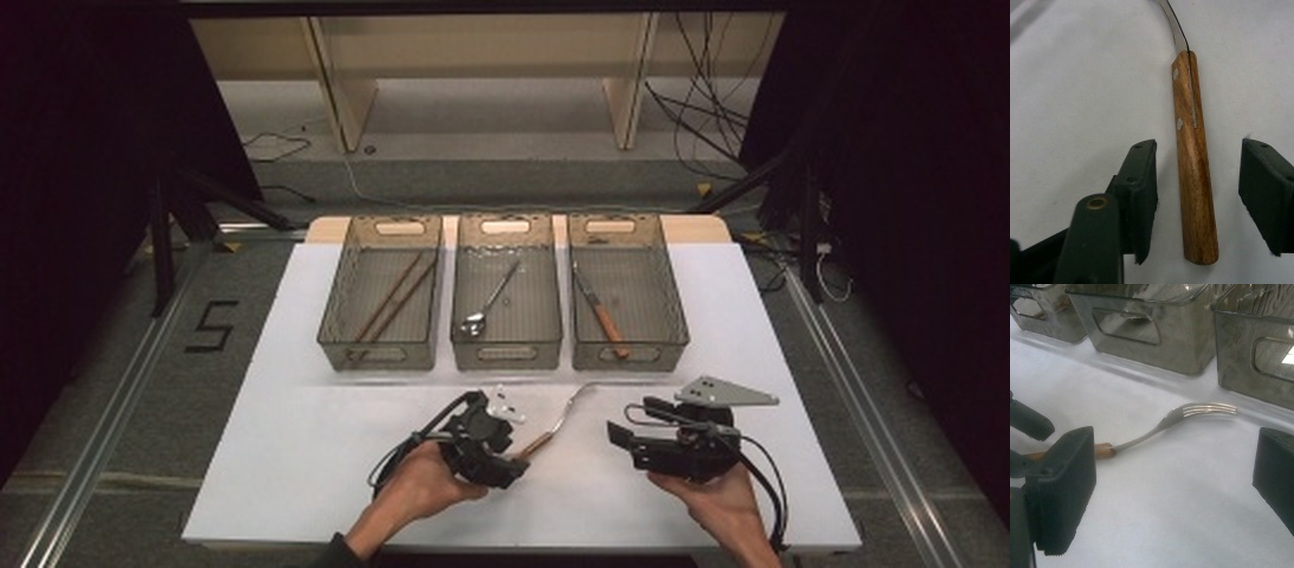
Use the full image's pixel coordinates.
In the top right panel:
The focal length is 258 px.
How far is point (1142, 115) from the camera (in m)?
0.131
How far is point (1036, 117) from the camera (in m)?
0.126
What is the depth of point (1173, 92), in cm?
12.9
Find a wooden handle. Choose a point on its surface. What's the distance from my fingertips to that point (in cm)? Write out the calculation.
Where the fingertips would meet: pixel (1199, 159), depth ≈ 11.4 cm
Wooden handle: pixel (1193, 172), depth ≈ 11.0 cm
Forward = object depth - fingertip depth = 11.0 - 11.4 = -0.4 cm
Right of the fingertips ≈ -0.3 cm
Down from the fingertips ≈ 0.5 cm
Total distance = √(forward² + right² + down²) = √((-0.4)² + (-0.3)² + 0.5²) = 0.7 cm
